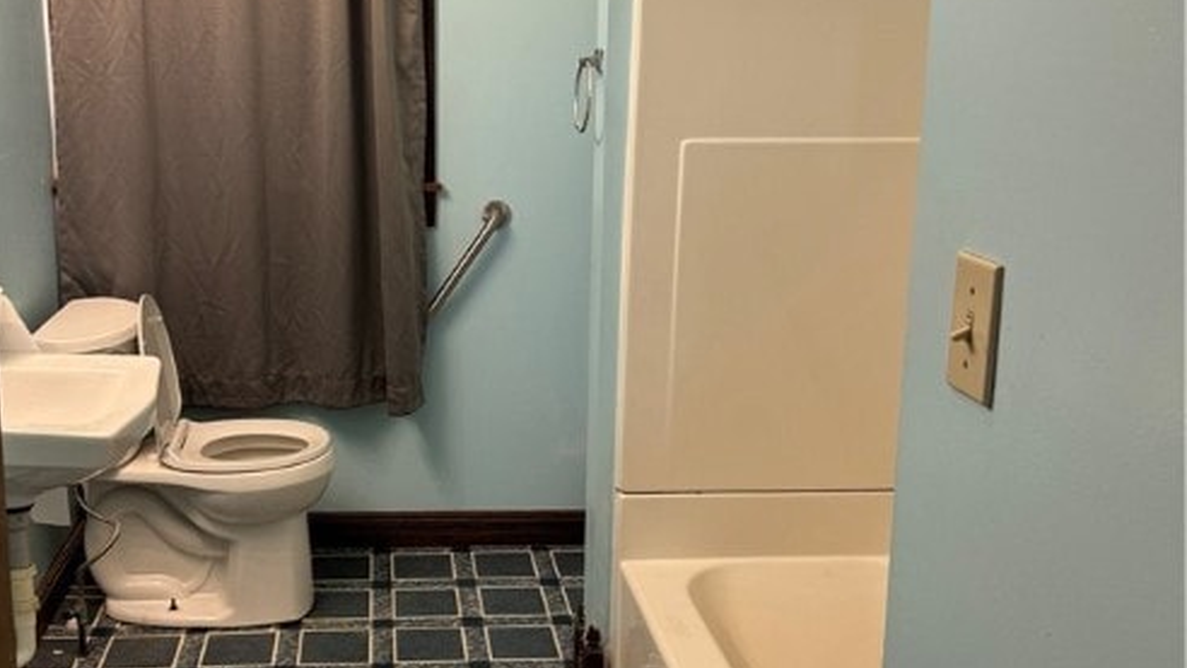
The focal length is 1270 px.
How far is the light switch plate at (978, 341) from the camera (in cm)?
97.9
